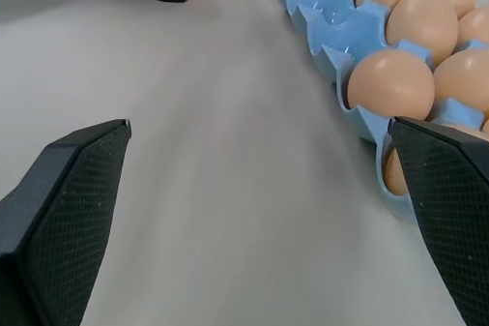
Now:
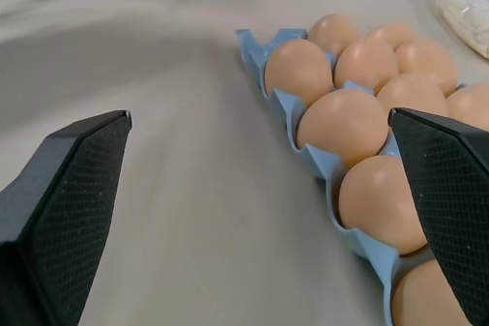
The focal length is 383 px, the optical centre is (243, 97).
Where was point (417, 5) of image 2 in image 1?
out of view
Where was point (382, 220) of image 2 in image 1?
[383, 102]
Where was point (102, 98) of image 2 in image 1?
[146, 14]
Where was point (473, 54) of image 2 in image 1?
out of view
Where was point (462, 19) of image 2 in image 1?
out of view
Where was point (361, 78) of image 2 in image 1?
out of view
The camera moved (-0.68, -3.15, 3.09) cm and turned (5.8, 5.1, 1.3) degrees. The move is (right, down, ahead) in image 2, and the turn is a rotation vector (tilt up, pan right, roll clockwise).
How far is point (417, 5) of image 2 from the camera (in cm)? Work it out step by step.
In image 1: out of view, so can't triangulate
Depth: about 52.2 cm
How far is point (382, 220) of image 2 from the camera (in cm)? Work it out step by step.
In image 1: (383, 102)
Lens distortion: small
Corrected for the turn = (383, 102) rotated by (-5.8, -5.1, -1.3) degrees = (347, 138)
Shift in y = 138 - 220 = -82 px
Pixels from centre = 138 - 97 = 41 px
Depth = (focal length * move down - pixels from centre * move ahead) / shift = (383 * (-3.15) - 41 * 3.09) / (-82) = (-1206.45 - 126.69) / (-82) = -1333.14 / (-82) = 16.3 cm
